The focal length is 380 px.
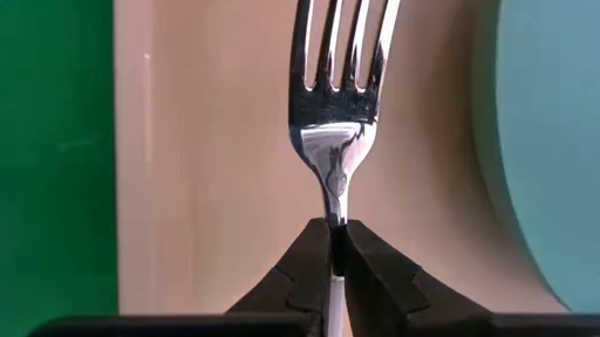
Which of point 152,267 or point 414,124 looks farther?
point 414,124

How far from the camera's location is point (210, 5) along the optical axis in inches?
5.79

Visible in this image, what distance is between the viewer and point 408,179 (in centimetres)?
19.0

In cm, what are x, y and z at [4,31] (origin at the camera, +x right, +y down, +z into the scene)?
(-9.8, -4.6, 12.5)

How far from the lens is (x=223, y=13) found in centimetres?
14.9

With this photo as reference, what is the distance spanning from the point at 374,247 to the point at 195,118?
9.5cm

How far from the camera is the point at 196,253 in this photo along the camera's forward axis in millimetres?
157

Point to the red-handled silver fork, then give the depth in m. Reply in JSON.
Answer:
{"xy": [341, 95], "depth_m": 0.108}

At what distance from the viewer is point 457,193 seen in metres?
0.203

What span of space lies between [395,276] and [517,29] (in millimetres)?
173

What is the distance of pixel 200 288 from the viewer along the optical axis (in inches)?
6.28

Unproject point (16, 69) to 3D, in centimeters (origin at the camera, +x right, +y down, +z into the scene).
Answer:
(-9.6, -3.4, 12.8)

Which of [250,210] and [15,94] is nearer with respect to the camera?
[15,94]

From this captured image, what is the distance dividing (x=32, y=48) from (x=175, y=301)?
0.105 meters

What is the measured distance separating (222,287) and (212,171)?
0.166 ft

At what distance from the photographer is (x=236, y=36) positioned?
0.152 meters

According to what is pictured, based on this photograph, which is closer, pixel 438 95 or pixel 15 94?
pixel 15 94

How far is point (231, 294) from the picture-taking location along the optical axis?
165mm

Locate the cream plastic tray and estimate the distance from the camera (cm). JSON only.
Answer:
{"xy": [216, 131], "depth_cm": 15.4}
